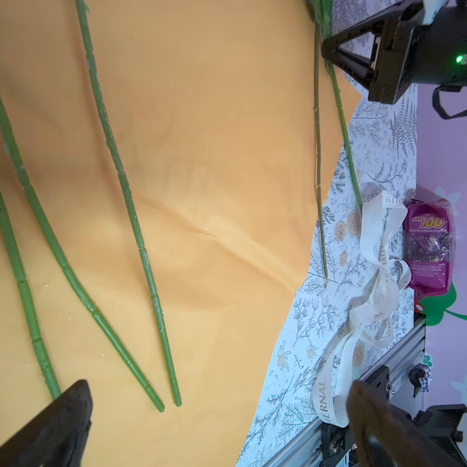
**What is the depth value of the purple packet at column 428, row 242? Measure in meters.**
0.457 m

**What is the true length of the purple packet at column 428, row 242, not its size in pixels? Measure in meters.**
0.158 m

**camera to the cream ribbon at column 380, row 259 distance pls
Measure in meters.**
0.436 m

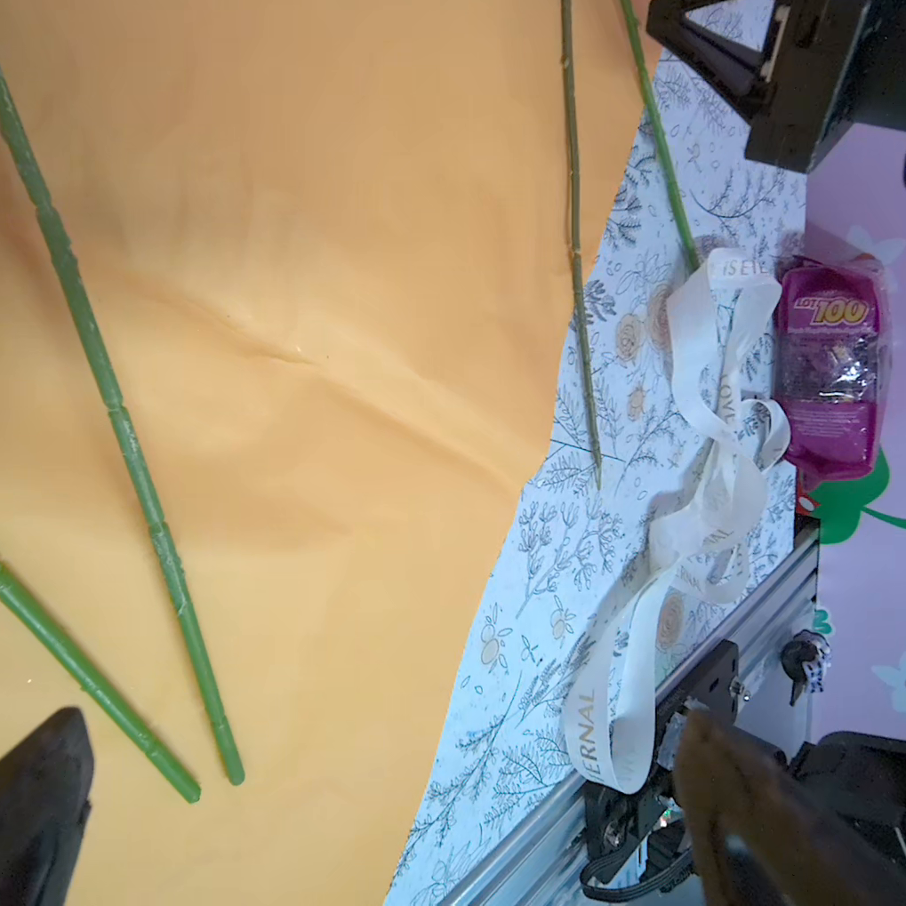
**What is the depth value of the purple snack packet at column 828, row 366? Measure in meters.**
0.451 m

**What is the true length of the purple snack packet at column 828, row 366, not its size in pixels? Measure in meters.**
0.158 m

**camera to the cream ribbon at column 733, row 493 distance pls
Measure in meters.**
0.419 m

